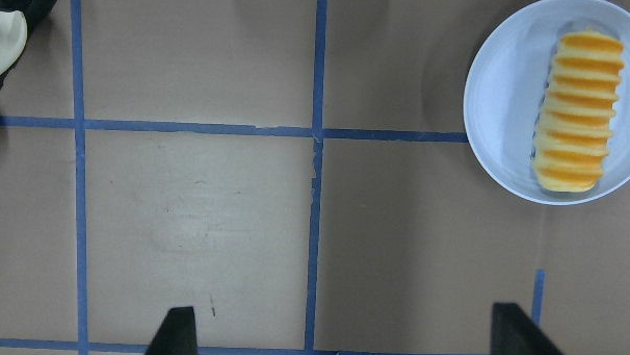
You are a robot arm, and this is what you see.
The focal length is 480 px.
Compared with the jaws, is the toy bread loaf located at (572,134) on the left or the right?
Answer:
Right
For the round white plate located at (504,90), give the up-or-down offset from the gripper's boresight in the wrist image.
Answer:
Up by 7.2 cm
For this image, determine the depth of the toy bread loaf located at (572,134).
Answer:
Around 44.7 cm
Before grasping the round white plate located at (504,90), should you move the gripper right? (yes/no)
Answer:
Yes
